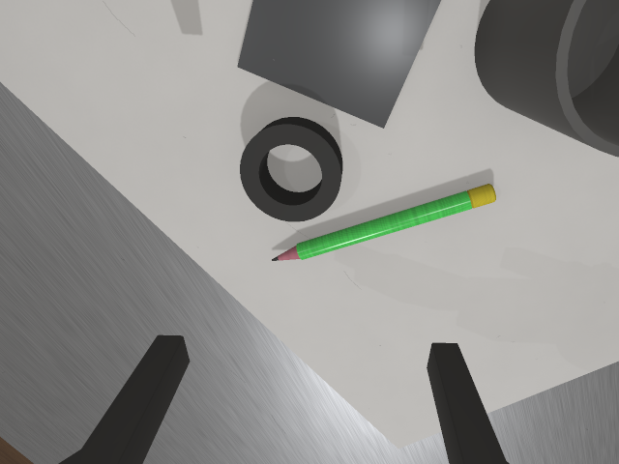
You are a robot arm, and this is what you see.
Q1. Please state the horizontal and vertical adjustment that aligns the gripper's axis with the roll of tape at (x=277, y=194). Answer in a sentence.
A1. 2.4 cm left and 1.9 cm up should do it.

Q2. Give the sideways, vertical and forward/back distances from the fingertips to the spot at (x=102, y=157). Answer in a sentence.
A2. Head 12.3 cm left, 3.4 cm up and 10.7 cm forward.

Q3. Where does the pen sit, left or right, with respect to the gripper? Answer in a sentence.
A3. It's right for the pen.

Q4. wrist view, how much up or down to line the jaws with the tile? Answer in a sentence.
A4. Offset is 8.8 cm up.

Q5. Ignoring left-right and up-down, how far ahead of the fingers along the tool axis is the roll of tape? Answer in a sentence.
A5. I'd say 9.1 cm.

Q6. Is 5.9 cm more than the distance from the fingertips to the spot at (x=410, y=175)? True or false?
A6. false

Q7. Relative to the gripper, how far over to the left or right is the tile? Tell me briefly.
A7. Should be 0.9 cm right.

